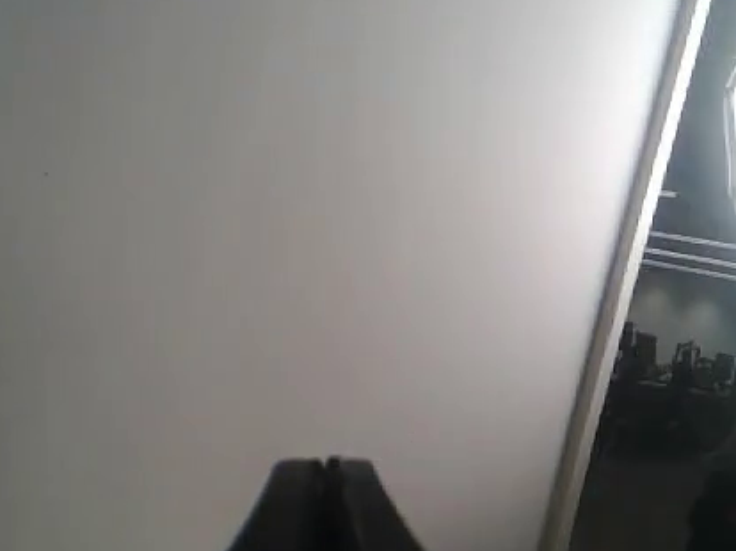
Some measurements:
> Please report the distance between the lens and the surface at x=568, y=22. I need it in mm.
It's 1152 millimeters away.
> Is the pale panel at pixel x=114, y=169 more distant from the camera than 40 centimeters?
yes
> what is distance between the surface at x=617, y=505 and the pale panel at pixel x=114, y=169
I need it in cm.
I'd say 291.1 centimeters.
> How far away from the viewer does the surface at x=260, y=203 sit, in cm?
About 84.8 centimeters.
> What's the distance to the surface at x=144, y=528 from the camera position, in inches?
It's about 34.2 inches away.
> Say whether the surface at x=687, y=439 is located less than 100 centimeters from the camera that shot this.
no
